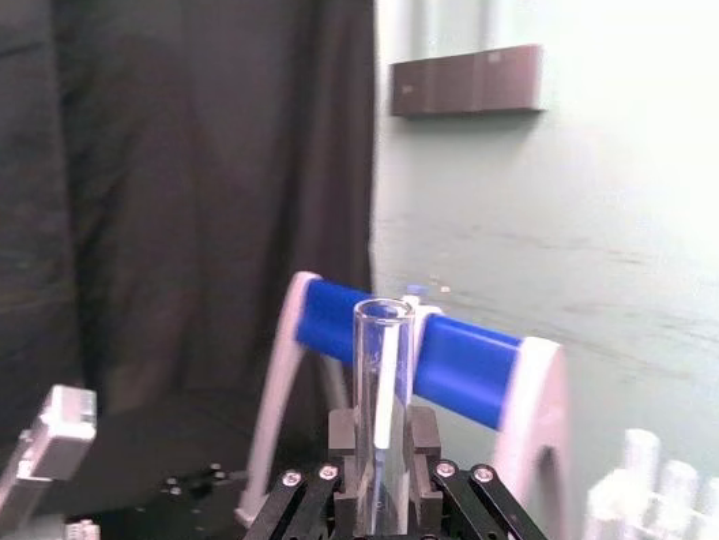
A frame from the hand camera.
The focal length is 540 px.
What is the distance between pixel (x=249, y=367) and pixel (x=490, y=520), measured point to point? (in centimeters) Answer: 86.4 cm.
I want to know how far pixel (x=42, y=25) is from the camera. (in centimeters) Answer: 62.2 cm.
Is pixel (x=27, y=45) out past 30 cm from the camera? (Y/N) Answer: Y.
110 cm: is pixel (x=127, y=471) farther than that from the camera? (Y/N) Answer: N.
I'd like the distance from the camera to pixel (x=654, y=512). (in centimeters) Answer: 35.2 cm.
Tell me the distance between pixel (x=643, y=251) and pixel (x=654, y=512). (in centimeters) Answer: 43.7 cm.
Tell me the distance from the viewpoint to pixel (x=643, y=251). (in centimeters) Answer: 70.7 cm.
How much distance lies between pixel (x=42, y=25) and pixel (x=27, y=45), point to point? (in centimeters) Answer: 3.2 cm.
